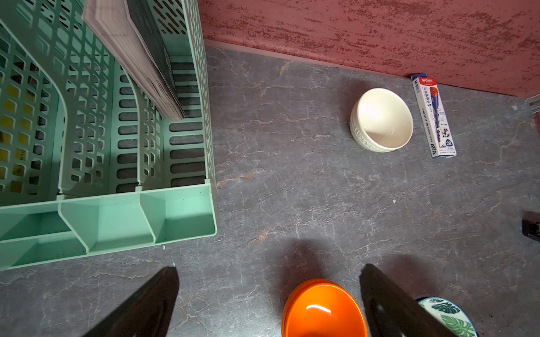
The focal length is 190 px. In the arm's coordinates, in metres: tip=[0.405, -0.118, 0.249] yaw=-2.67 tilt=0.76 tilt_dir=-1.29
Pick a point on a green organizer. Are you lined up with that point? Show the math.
Green organizer: pixel (117, 222)
Where the gripper would land if lowered vertically: (244, 239)
Offset right in the picture ≈ -0.182 m
Offset up in the picture ≈ 0.026 m
Picture right, in the arm's axes = (cos(yaw), sin(yaw)) = (cos(-2.67), sin(-2.67)) = (-0.891, -0.454)
Picture up, in the arm's axes = (-sin(yaw), cos(yaw)) = (0.454, -0.891)
Move = offset right * picture right + offset up * picture up = -0.182 * (-0.891, -0.454) + 0.026 * (0.454, -0.891) = (0.174, 0.059) m
New position = tip + move = (0.405, -0.118) + (0.174, 0.059) = (0.579, -0.059) m
Distance to move = sqrt(0.174^2 + 0.059^2) = 0.184 m
Lined up (within 0.02 m)? 0.184 >= 0.02, so no
